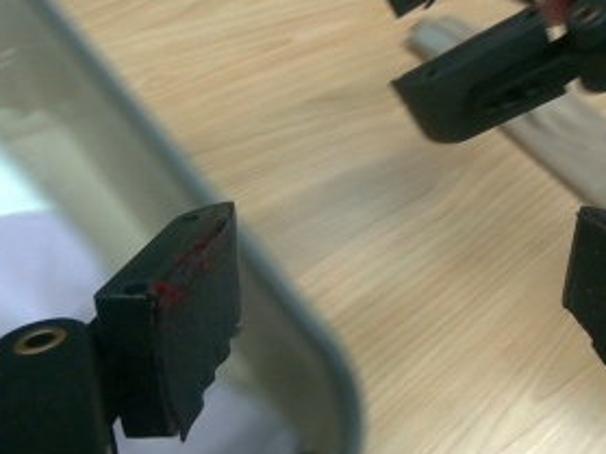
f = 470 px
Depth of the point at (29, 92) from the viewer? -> 26.4 centimeters
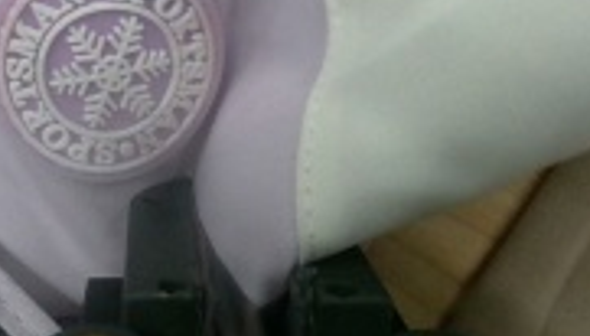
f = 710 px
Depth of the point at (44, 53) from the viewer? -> 7.6 centimeters
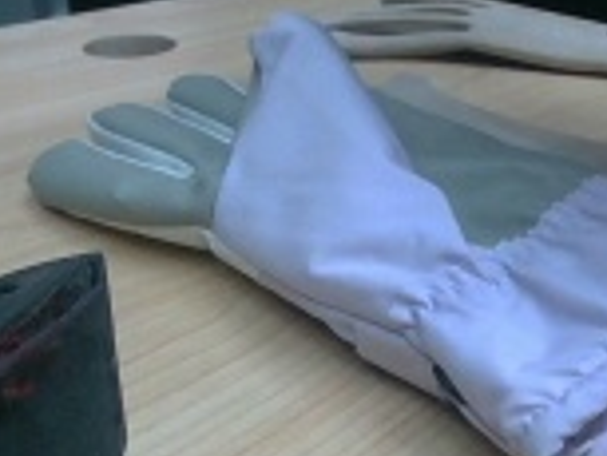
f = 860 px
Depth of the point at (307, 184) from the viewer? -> 24.1 centimeters
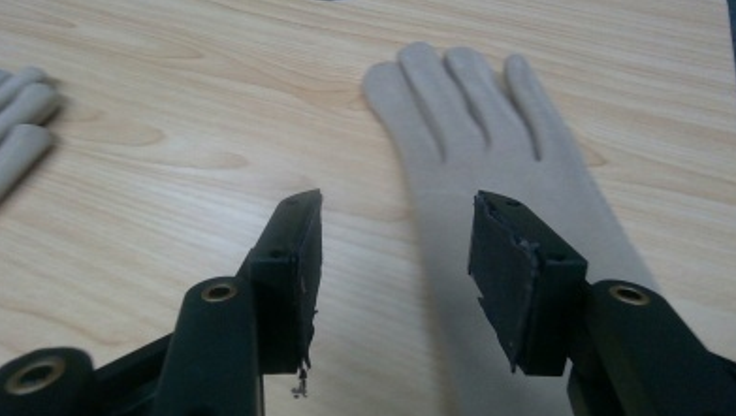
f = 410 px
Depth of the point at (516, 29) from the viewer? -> 25.6 centimeters
